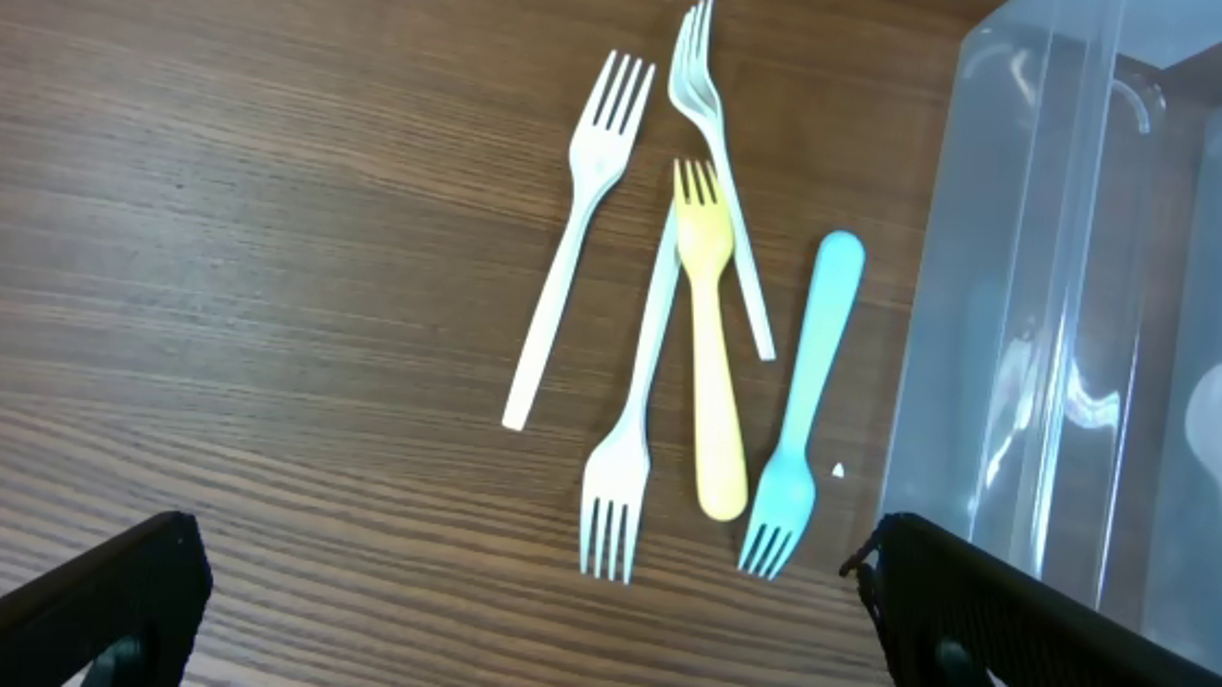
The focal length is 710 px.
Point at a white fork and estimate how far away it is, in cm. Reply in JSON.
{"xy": [603, 140], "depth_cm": 31.7}
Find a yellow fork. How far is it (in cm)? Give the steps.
Location: (701, 205)
Edge pixels: (699, 164), (727, 517)
Size in pixels = √((727 − 699)² + (517 − 164)²) = 354 px
Actual size ≈ 15.5 cm
Distance = focal length × actual size / size in pixels = 710 × 15.5 / 354 = 31.1 cm
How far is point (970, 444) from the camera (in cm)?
29.8
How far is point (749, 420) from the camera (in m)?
0.309
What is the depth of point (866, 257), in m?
0.323
